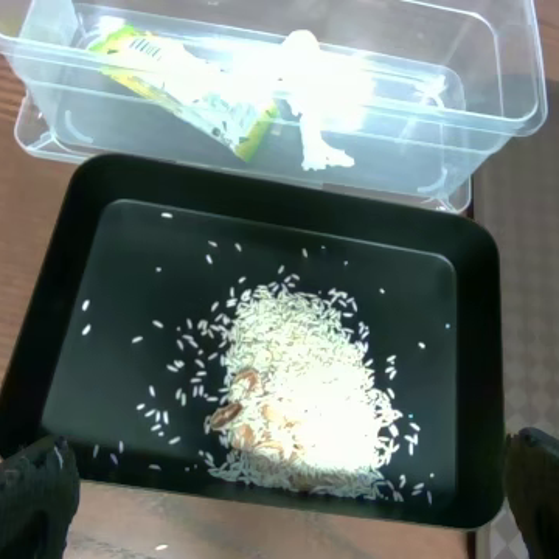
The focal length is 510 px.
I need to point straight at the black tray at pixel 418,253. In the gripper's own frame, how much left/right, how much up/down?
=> right by 9.3 centimeters, down by 6.8 centimeters
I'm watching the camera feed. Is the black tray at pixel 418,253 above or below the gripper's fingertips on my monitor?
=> above
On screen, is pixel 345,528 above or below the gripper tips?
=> below
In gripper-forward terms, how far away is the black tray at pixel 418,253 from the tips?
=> 25.8 centimeters
